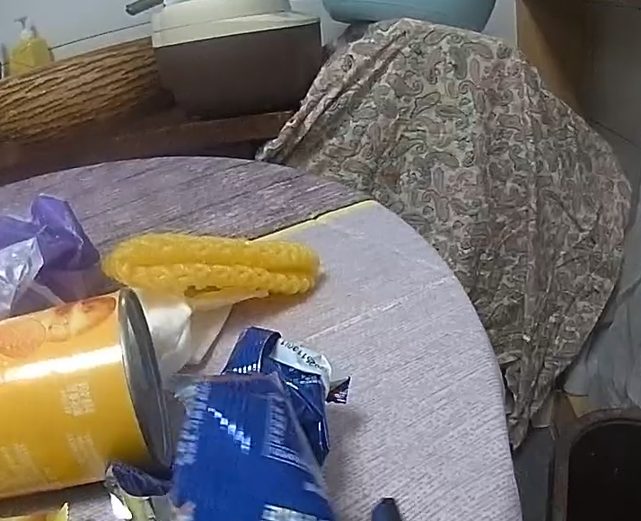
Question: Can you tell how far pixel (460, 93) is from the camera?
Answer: about 0.769m

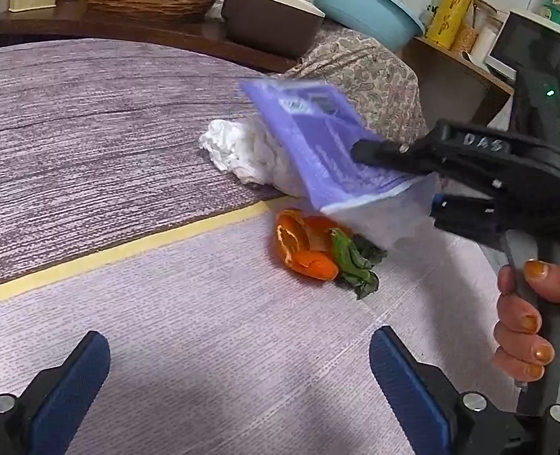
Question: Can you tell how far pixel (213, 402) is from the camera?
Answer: about 0.140m

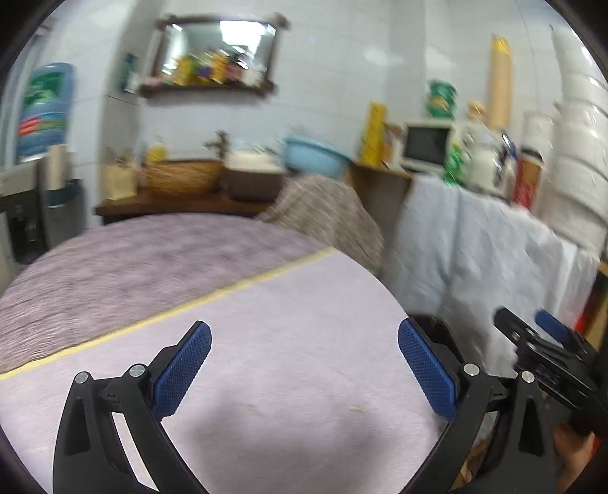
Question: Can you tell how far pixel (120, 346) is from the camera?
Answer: about 0.193m

